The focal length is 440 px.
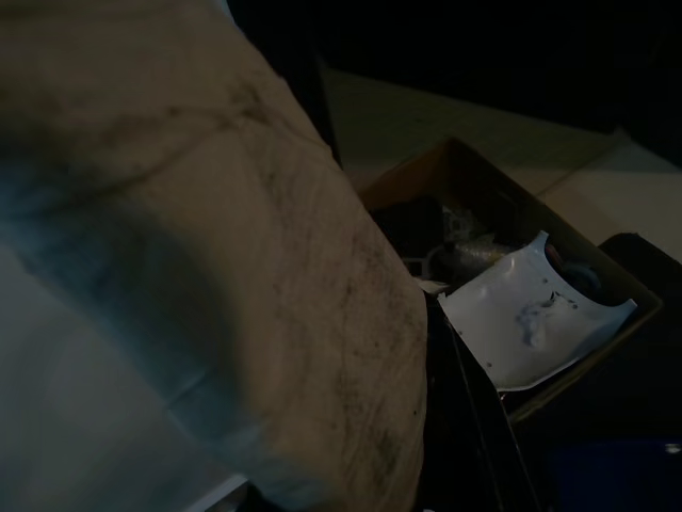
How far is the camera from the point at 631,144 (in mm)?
990

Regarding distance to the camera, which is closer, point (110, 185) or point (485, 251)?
point (110, 185)

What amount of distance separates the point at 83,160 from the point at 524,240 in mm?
847

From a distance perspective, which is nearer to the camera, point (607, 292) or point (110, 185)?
point (110, 185)

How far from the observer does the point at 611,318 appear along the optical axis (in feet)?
2.12

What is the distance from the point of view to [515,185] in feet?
2.55

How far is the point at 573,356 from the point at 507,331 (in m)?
0.10

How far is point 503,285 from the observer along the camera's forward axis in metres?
0.72

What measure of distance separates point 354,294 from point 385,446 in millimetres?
22

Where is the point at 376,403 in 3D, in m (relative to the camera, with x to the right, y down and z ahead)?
(0.004, 0.021, 0.061)

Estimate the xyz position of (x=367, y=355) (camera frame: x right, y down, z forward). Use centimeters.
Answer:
(0.3, 1.4, 6.2)

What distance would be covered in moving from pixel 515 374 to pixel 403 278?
24.23 inches

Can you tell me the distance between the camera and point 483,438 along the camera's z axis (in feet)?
0.20

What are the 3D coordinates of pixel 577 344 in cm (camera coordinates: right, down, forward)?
(34.7, 13.4, 64.8)

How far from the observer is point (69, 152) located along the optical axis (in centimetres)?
5.1

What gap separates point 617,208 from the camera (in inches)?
35.42

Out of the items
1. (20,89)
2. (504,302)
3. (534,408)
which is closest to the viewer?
(20,89)

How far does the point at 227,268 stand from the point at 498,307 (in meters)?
0.70

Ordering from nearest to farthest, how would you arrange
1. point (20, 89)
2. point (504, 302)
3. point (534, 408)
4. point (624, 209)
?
point (20, 89)
point (534, 408)
point (504, 302)
point (624, 209)

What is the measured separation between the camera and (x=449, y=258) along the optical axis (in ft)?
2.64

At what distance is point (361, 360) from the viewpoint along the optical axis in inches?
2.43

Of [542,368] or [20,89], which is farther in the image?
[542,368]
